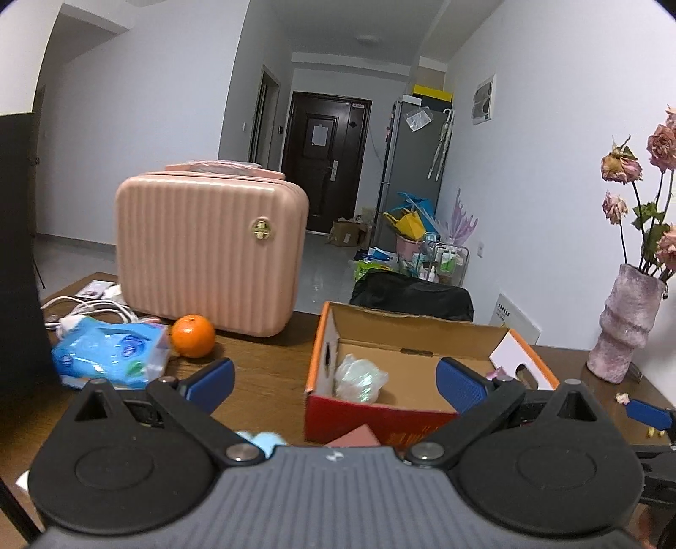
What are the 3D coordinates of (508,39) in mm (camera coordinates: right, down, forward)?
(1107, -1574, 1348)

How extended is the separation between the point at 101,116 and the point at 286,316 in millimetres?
3340

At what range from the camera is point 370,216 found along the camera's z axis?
14.674ft

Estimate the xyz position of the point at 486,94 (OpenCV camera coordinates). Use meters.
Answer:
(1.051, -1.326, 1.753)

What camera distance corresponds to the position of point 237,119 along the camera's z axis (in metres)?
2.56

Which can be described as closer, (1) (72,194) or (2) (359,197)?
(1) (72,194)

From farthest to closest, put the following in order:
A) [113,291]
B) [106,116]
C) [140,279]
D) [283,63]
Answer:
[283,63] → [106,116] → [113,291] → [140,279]

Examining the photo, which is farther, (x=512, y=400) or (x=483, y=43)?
(x=483, y=43)

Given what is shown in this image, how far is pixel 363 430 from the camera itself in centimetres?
25.2

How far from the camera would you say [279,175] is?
46.6 cm

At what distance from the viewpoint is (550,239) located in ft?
3.51

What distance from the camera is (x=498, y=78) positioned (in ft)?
5.12

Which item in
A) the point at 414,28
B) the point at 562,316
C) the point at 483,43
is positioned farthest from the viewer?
the point at 414,28

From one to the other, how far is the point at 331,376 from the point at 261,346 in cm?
13.0

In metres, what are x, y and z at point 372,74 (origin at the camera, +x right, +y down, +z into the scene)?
(0.522, -3.035, 3.866)

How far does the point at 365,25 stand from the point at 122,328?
3656mm

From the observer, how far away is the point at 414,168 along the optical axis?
2770 mm

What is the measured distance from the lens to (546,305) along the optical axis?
1.05 m

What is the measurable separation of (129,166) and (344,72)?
3245 mm

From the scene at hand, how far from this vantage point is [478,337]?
1.634 feet

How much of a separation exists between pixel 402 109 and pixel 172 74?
2147 mm

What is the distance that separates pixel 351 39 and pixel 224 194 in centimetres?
387.5

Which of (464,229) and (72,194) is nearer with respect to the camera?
(464,229)
